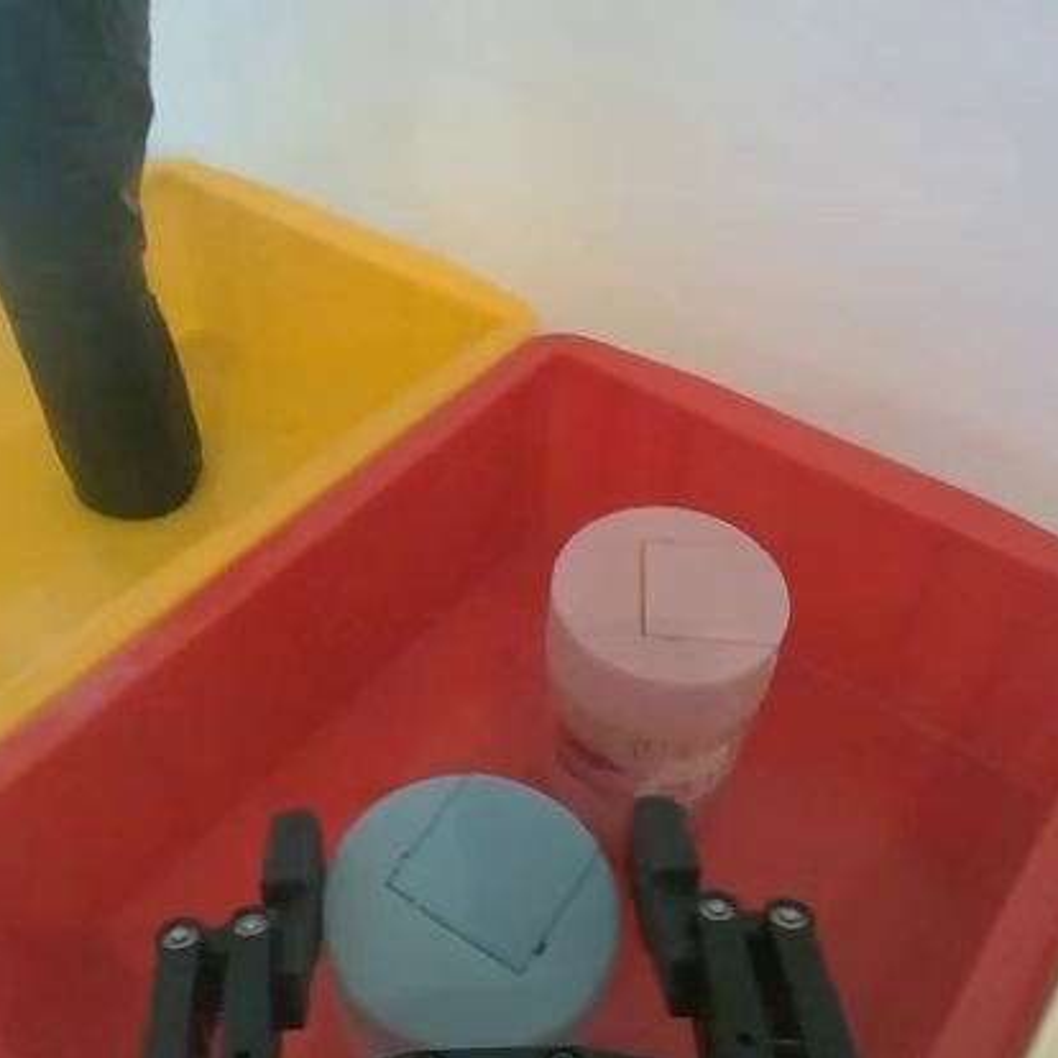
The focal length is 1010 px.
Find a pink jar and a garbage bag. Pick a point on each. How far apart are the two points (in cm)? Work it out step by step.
Pink jar: at (670, 606), depth ≈ 19.1 cm
Garbage bag: at (29, 88), depth ≈ 22.6 cm
Offset across the image ≈ 18.0 cm
Depth offset = 22.6 - 19.1 = 3.5 cm
Straight-line distance = √(offset across the image² + depth offset²) = √(18.0² + 3.5²) = 18.3 cm
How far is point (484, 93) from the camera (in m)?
0.341
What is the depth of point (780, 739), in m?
0.262
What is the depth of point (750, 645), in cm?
18.5
